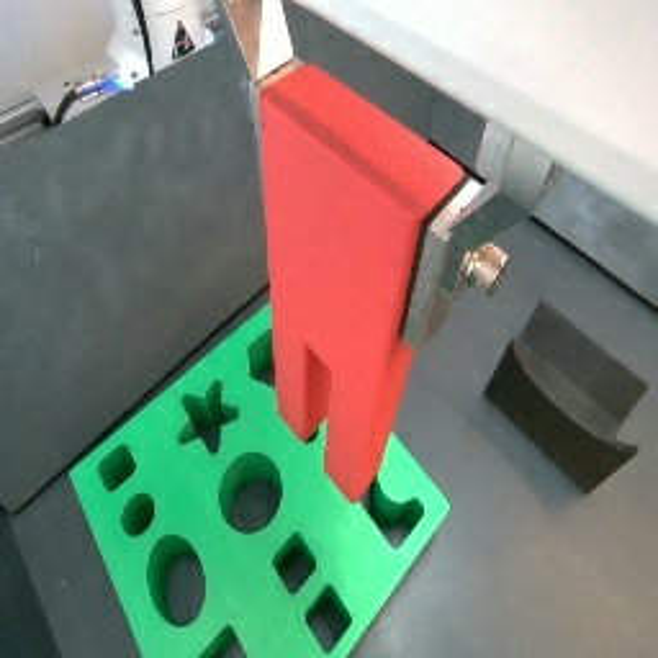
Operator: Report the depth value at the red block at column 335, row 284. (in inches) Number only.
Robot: 5.7
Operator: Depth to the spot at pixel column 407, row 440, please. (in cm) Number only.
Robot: 41.1
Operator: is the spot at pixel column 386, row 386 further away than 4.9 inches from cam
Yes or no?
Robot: Yes.
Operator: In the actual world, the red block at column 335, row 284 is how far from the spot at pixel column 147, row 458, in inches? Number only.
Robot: 10.7
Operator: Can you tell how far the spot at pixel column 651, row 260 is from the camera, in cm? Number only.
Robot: 48.0
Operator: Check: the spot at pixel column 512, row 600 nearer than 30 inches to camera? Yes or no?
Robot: Yes.
